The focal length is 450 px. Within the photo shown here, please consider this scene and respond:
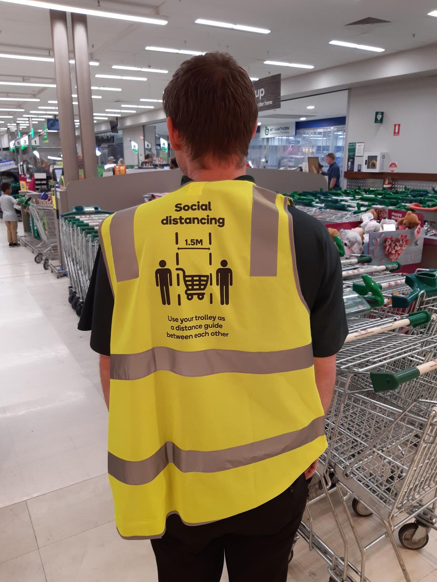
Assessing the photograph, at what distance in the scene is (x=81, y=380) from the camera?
388 centimetres

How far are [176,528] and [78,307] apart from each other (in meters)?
4.75

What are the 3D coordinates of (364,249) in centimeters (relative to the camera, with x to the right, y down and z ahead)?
(120, -34, 369)

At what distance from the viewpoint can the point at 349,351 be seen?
193cm

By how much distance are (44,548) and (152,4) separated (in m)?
8.52

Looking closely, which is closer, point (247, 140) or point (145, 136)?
point (247, 140)

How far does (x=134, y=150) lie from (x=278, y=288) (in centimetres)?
2621

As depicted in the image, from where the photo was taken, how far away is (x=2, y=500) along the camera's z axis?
2.46 m

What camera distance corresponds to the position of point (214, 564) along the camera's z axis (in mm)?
1185

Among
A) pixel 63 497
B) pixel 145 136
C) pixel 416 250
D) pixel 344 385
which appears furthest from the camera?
pixel 145 136

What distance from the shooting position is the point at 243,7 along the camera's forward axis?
805 centimetres

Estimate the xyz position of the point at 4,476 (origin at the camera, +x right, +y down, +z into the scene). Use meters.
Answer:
(-1.27, 1.10, 2.65)

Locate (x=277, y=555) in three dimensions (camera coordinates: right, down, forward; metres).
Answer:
(0.15, 0.67, 1.13)

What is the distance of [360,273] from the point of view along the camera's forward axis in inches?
101

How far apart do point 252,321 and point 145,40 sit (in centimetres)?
1122

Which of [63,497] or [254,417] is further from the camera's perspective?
[63,497]

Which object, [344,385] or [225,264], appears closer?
[225,264]

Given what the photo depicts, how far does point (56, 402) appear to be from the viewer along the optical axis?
11.5 feet

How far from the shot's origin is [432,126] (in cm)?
1147

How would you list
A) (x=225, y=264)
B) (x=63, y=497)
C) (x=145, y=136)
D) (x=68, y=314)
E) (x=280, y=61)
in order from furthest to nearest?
(x=145, y=136)
(x=280, y=61)
(x=68, y=314)
(x=63, y=497)
(x=225, y=264)

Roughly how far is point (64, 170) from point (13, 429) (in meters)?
6.10

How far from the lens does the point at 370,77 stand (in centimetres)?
1212

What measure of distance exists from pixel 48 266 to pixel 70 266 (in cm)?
235
